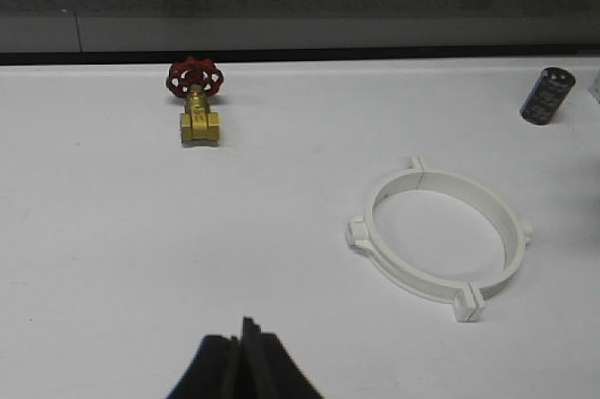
- Which way do you tap the small black cylinder seen at (556, 82), left or right in this view, to open the gap between it and the brass fitting?
1: left 2: right
- 2
- If you stood behind the lens, would the small black cylinder seen at (556, 82) be on your right compared to the brass fitting?
1: no 2: yes
- 2
